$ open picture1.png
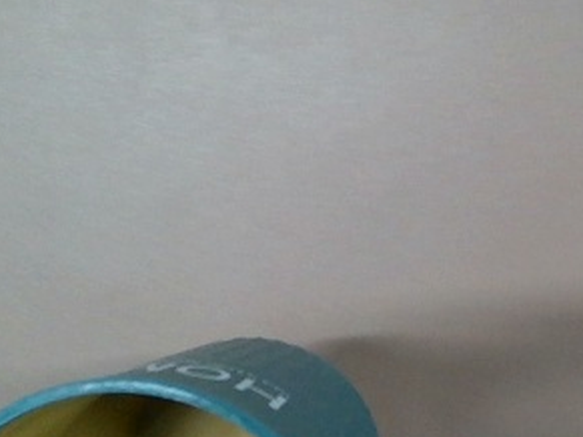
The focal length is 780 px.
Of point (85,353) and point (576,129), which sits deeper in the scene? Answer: point (85,353)
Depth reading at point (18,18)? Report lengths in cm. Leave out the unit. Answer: 30.6
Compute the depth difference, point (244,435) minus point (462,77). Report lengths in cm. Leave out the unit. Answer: -6.0
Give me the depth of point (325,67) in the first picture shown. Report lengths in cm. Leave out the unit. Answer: 28.4
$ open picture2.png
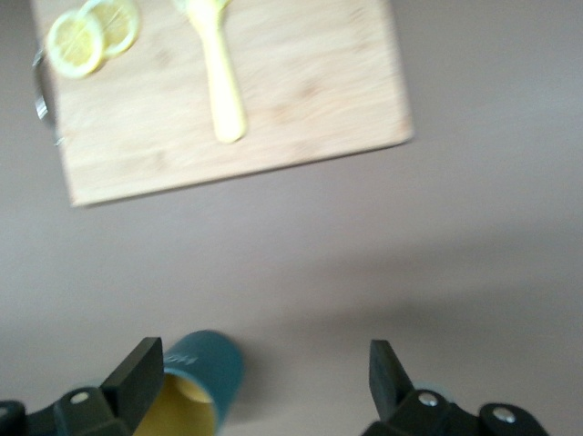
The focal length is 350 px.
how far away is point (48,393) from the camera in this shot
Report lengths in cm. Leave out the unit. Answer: 36.9
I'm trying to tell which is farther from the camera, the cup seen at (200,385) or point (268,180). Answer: point (268,180)
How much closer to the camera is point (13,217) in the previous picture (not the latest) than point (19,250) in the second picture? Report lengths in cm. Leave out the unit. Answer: 5.9
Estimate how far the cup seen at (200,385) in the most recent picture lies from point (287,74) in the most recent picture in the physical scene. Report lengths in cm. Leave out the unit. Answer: 27.9
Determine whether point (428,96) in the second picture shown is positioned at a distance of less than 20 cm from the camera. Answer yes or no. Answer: No
